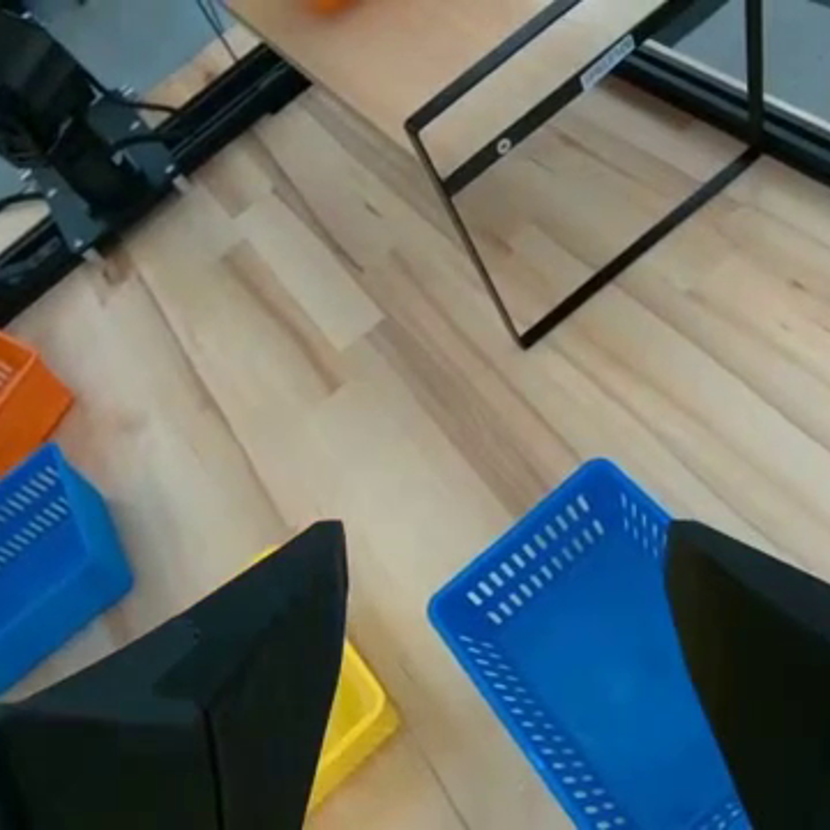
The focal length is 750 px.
Before grasping, in my camera's picture, do I need to go up or down to point straight at the yellow basket at [351, 736]? -> down
I need to line up with the yellow basket at [351, 736]. How far sideways? -> left 54 mm
Along the gripper's forward direction, how far do the fingertips have left to the yellow basket at [351, 736]? -> 175 mm
